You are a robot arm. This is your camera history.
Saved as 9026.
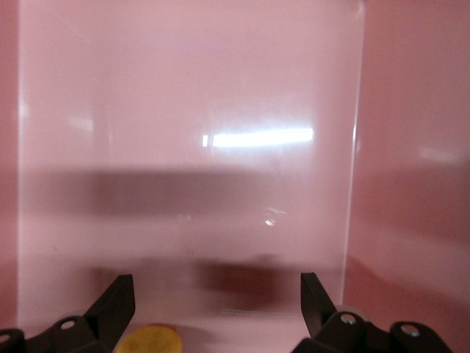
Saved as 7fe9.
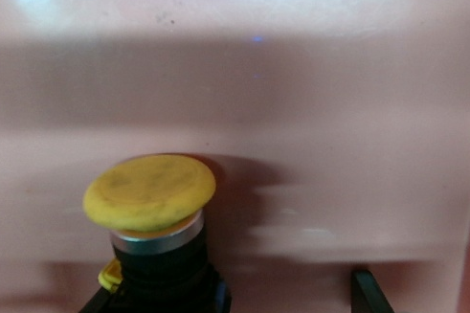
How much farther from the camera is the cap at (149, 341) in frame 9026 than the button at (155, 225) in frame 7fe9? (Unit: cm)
7.5
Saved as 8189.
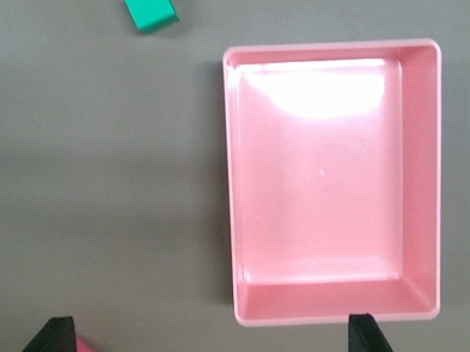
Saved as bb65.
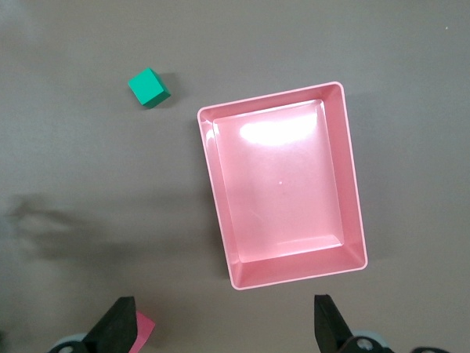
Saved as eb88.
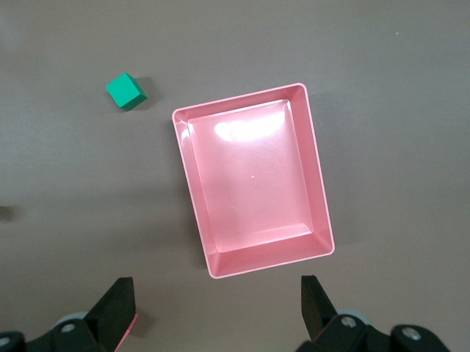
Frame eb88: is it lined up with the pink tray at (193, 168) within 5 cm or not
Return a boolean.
False
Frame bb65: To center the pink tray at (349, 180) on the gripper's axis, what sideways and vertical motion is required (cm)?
right by 19.7 and up by 3.2
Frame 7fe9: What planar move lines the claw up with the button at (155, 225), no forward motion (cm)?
left by 2.2 and up by 4.2
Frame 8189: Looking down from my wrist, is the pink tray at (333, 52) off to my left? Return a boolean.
False
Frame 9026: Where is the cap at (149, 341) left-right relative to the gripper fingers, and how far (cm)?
left by 4.5
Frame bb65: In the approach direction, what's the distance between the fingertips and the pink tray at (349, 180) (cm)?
37.1
